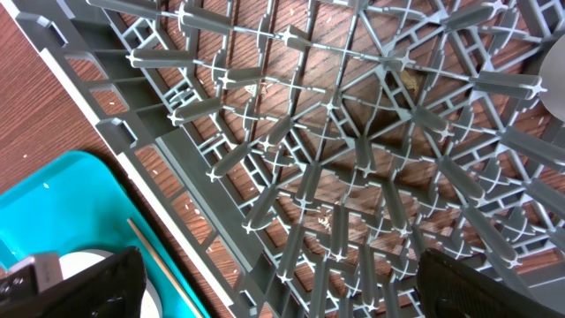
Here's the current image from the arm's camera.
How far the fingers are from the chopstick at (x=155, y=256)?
0.350 meters
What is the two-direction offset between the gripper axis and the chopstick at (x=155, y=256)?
left: 0.170 meters, down: 0.210 meters
